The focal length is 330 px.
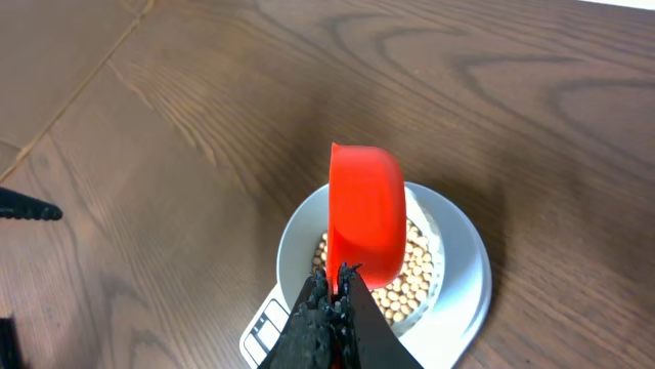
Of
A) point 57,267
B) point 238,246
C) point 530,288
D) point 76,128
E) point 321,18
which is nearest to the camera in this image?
point 530,288

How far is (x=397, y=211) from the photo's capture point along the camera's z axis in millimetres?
127

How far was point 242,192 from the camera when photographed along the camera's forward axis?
409 mm

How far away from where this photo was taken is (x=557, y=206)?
0.853ft

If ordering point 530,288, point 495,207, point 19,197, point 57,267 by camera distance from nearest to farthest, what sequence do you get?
point 19,197, point 530,288, point 495,207, point 57,267

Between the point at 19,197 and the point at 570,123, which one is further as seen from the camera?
the point at 570,123

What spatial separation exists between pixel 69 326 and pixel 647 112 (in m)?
0.677

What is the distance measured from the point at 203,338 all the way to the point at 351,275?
1.077ft

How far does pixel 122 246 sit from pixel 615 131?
22.54 inches

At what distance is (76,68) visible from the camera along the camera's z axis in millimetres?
722

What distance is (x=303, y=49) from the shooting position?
0.467 metres

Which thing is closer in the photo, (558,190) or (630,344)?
(630,344)

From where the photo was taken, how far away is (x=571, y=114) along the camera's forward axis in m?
0.282

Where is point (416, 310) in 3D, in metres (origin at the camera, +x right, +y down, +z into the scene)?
(0.065, 0.090, 0.233)

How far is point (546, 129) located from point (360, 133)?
0.569ft

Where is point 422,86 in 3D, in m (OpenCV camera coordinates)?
(0.106, -0.104, 0.359)

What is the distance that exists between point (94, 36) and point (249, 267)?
685 millimetres

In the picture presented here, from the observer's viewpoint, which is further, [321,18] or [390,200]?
[321,18]

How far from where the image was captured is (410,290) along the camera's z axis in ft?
0.784

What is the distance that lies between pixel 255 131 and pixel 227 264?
174 millimetres

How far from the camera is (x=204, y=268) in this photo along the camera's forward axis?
388 mm

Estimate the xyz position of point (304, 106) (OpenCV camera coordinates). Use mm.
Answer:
(-25, -97, 422)

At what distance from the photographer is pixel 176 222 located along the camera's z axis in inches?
17.23
